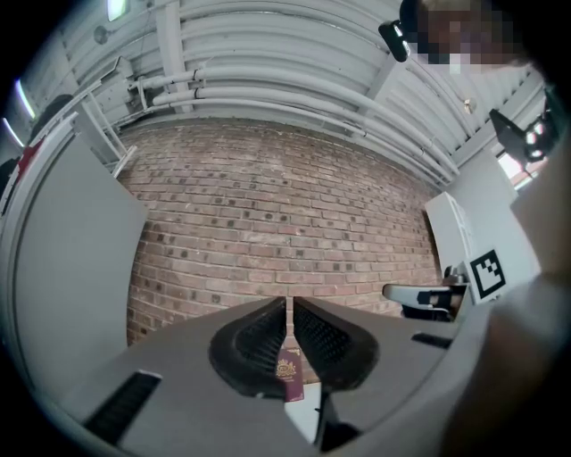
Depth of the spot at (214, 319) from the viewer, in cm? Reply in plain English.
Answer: The camera is separated from the spot at (214, 319) by 6.1 cm.
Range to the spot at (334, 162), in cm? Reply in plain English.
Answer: The spot at (334, 162) is at a depth of 95.1 cm.
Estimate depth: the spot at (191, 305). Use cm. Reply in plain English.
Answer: The camera sees the spot at (191, 305) at a depth of 46.3 cm.
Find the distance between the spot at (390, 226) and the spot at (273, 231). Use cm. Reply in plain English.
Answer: distance from the spot at (390, 226) to the spot at (273, 231) is roughly 83.4 cm
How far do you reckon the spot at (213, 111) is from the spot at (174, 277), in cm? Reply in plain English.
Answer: The straight-line distance between the spot at (213, 111) and the spot at (174, 277) is 145.4 cm.
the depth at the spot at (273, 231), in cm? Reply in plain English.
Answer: Looking through the camera, the spot at (273, 231) is about 65.9 cm away.
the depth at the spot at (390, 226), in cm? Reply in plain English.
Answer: The distance between the lens and the spot at (390, 226) is 83.5 cm.
